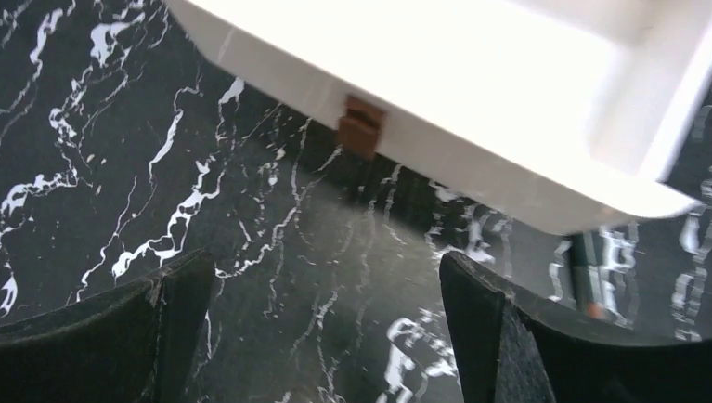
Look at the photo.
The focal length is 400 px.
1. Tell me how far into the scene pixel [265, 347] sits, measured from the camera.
0.287m
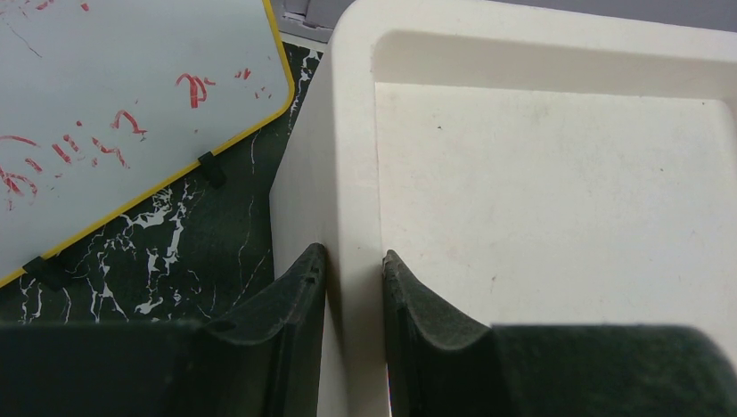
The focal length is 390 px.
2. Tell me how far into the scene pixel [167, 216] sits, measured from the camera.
0.351m
